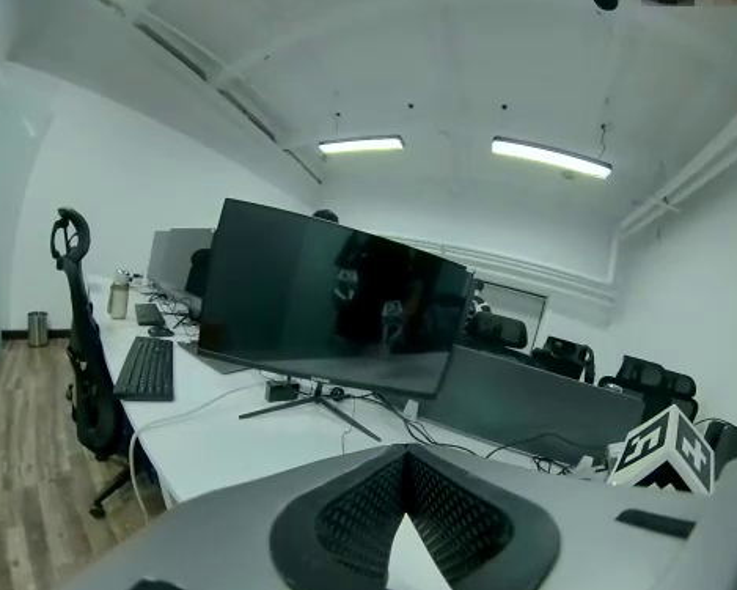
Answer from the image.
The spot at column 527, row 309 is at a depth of 305.0 centimetres.
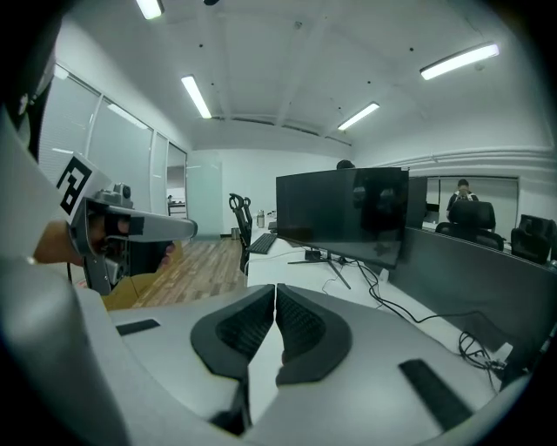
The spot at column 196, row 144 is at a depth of 301.8 centimetres.
